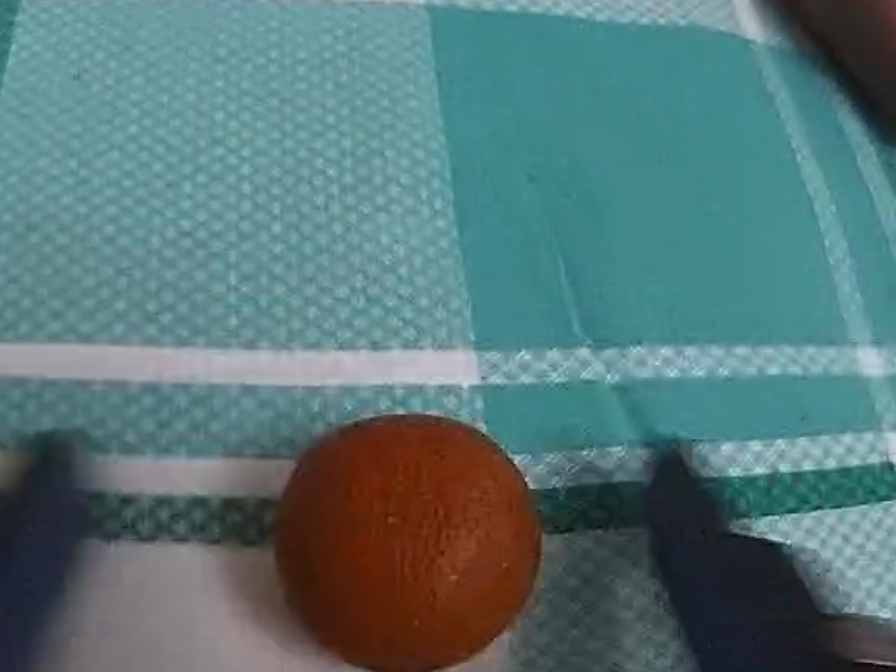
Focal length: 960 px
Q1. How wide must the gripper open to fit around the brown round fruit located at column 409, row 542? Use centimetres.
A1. 3.0 centimetres.

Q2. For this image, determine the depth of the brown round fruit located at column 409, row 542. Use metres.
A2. 0.100 metres.

